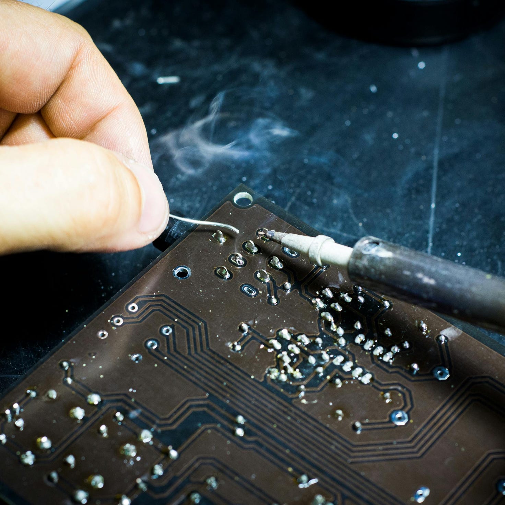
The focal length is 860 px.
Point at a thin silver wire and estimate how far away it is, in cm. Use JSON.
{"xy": [206, 223], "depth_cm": 19.1}
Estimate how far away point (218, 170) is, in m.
0.233
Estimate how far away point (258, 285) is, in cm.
18.4
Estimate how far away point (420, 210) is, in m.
0.226
